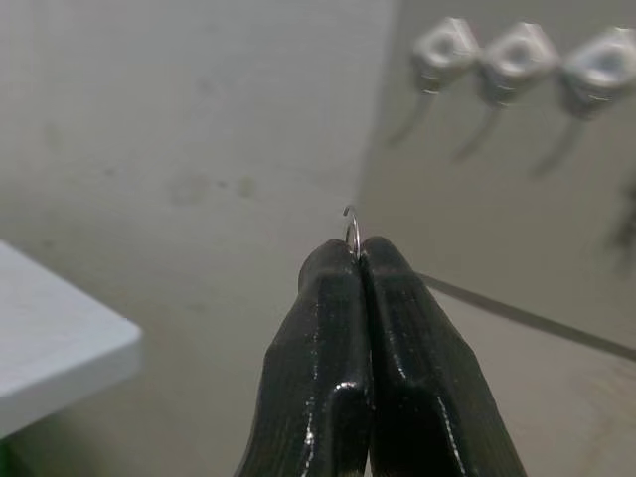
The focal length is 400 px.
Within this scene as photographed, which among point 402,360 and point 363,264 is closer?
point 402,360

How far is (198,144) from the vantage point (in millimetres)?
500

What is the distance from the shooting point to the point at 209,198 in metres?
0.504

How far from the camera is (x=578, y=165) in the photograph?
12.22 inches

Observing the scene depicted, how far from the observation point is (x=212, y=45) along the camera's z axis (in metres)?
0.468

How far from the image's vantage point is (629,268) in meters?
0.305

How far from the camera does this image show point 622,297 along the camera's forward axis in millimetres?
311

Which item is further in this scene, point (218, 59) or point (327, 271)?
point (218, 59)

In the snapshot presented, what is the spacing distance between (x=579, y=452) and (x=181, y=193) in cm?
50.3

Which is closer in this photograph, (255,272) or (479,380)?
(479,380)

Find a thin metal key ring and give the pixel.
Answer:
(351, 227)

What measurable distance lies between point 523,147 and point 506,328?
0.516 feet

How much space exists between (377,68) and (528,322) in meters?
0.267

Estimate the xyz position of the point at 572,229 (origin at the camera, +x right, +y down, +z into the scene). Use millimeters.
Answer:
(203, -3, 319)

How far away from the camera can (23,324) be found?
1.307 feet

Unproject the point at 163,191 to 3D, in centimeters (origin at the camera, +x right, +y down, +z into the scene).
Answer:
(-20.7, -5.6, 54.0)

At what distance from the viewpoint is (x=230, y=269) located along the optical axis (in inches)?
19.94

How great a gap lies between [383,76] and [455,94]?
0.233ft
